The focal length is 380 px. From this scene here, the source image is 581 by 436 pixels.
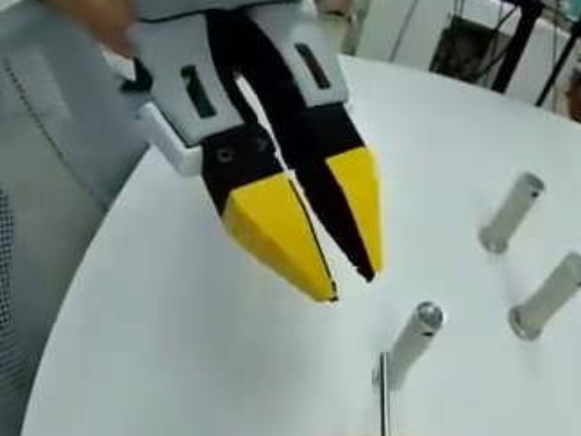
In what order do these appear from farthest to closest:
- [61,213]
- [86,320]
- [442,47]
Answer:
1. [442,47]
2. [61,213]
3. [86,320]

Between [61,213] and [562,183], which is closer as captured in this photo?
[61,213]

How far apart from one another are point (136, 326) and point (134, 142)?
0.189m

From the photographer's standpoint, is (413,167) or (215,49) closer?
(215,49)

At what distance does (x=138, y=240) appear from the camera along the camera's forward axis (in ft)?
0.774

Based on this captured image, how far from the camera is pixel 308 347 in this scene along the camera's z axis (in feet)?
0.623

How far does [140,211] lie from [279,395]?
6.29 inches

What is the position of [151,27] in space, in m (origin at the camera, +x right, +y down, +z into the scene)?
(-0.058, -0.075, 0.129)

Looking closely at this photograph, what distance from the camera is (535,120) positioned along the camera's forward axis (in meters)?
0.447

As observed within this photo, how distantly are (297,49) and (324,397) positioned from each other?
0.162 metres

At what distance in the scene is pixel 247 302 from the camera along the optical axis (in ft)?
0.682

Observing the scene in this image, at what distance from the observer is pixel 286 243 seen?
119mm

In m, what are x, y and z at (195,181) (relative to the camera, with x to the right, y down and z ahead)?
(-0.072, -0.029, 0.280)

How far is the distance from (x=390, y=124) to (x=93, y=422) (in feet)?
1.153

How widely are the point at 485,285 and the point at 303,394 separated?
143 mm

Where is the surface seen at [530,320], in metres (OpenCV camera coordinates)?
(0.144, 0.060, 0.191)

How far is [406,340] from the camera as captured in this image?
0.145 meters

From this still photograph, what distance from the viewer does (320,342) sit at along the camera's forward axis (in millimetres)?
192

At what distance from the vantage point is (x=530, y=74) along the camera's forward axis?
1.641 meters

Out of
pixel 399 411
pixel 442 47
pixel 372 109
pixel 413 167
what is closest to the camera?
pixel 399 411

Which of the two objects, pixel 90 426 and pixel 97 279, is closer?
pixel 90 426

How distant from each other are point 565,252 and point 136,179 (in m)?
0.355

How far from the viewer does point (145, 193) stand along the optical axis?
10.57 inches
